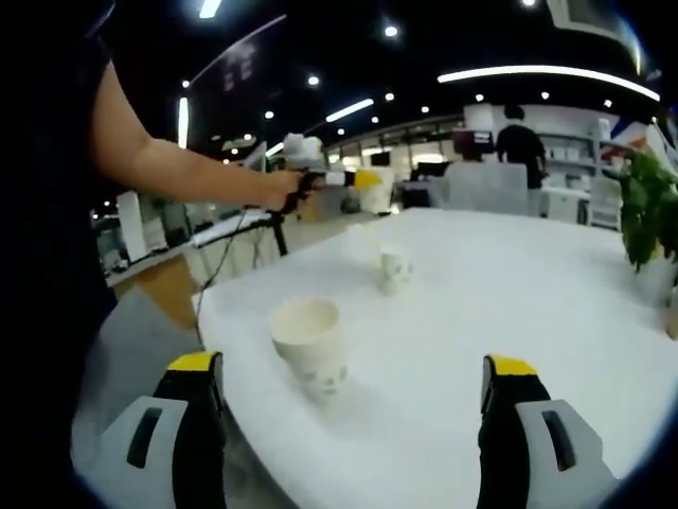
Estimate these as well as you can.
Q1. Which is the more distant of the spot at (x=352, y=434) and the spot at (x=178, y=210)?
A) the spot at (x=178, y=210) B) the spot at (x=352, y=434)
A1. A

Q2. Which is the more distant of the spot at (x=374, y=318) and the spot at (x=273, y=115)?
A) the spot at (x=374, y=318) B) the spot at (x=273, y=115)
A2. B

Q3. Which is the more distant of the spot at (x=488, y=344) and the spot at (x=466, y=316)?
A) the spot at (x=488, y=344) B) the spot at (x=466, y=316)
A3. B

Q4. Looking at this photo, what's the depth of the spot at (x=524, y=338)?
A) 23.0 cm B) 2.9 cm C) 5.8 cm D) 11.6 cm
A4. A

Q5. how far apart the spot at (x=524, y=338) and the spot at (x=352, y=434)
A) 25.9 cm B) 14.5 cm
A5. A

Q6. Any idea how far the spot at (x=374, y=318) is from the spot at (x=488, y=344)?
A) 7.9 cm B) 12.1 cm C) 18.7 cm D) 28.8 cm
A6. C

